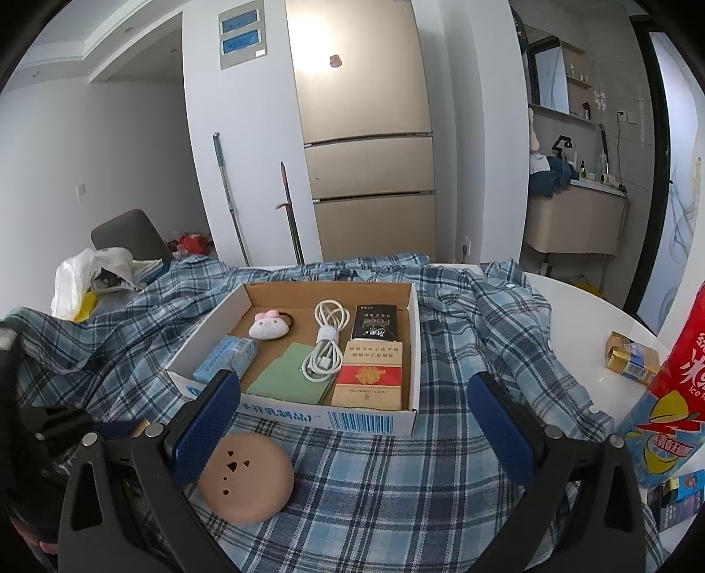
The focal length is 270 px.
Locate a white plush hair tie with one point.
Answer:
[269,329]

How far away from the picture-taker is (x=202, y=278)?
0.47 metres

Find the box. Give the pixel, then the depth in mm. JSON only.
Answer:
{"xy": [414, 334], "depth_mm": 257}

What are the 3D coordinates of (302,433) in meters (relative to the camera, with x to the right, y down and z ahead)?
(-0.042, 0.119, 0.207)

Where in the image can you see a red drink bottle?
(679, 375)

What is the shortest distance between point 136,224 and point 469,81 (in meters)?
1.64

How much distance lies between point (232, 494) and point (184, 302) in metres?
0.35

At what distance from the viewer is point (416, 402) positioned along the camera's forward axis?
0.18 meters

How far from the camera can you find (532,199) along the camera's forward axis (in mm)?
1089

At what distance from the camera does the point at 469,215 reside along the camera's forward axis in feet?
4.37

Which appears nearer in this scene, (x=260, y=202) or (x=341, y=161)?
(x=341, y=161)

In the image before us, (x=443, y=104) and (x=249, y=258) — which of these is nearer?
(x=443, y=104)

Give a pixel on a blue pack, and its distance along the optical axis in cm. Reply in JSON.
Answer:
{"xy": [227, 357], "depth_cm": 25.3}

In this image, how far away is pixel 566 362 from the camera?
0.738ft

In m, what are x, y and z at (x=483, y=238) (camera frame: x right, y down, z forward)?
(0.643, -0.274, 1.196)

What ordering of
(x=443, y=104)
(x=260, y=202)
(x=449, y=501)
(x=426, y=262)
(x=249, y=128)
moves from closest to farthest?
(x=449, y=501) → (x=426, y=262) → (x=443, y=104) → (x=249, y=128) → (x=260, y=202)

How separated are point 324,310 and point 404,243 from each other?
90.6 centimetres

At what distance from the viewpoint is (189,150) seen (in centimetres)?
270.6

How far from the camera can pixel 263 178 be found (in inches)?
60.32

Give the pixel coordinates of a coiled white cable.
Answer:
(326, 347)

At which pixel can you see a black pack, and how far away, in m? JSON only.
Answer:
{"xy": [375, 324], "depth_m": 0.289}

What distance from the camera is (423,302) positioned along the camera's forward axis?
347 millimetres

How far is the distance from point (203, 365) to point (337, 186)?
3.195ft
